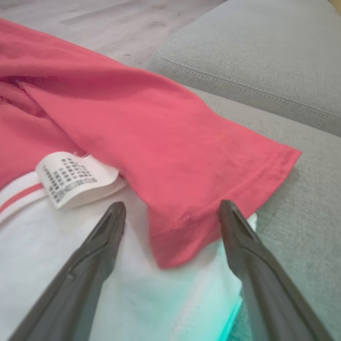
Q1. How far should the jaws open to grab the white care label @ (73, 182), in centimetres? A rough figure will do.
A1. Close to 3 centimetres.

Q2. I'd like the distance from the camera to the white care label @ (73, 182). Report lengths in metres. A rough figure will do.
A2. Close to 0.10 metres.

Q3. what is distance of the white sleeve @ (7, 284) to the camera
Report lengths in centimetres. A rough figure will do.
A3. Approximately 9 centimetres.

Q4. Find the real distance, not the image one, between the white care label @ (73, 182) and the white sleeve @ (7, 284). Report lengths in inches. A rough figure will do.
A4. The distance is about 2 inches.

